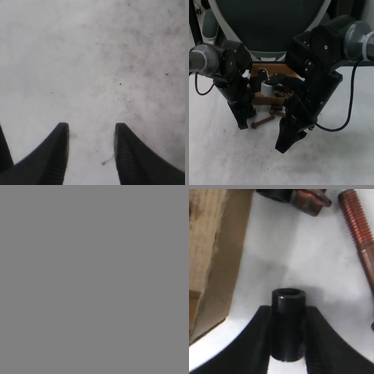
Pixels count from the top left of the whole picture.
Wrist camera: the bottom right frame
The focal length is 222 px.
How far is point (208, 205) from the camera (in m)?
0.131
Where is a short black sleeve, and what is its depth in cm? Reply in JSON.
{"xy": [287, 337], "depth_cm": 10.6}
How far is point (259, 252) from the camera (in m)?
0.130
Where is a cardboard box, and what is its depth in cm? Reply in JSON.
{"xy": [191, 250], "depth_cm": 13.7}
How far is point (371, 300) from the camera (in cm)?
12.0
